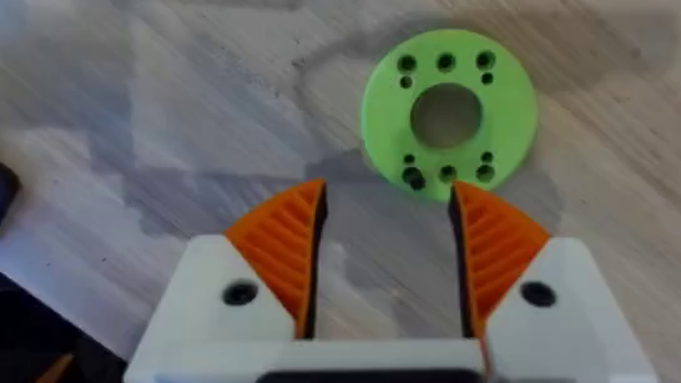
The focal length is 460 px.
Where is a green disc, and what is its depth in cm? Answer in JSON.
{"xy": [449, 104], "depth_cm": 24.7}
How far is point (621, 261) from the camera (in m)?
0.26
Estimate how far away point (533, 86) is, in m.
0.24
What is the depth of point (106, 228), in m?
0.29
